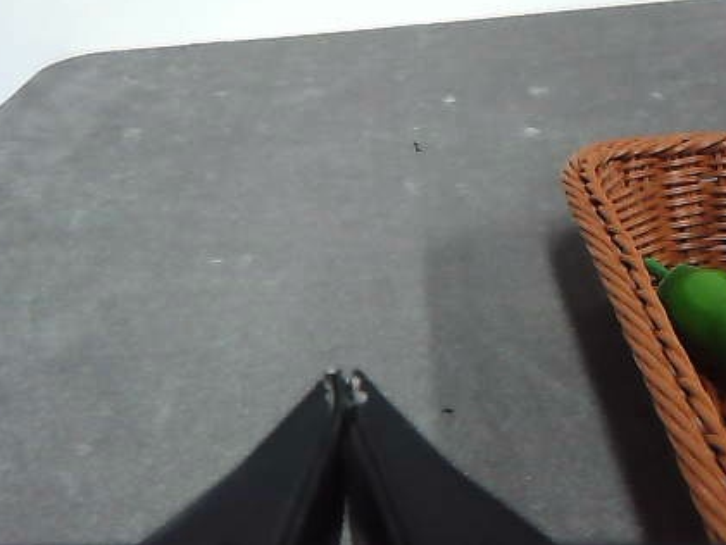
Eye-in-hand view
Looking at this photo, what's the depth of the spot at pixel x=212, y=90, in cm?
66.8 centimeters
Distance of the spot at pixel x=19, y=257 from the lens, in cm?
43.8 centimeters
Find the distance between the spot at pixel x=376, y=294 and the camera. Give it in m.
0.382 meters
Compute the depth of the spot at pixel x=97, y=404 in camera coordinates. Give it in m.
0.330 meters
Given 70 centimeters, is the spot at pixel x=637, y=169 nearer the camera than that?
yes
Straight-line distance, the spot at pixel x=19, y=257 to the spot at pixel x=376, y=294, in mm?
209 millimeters
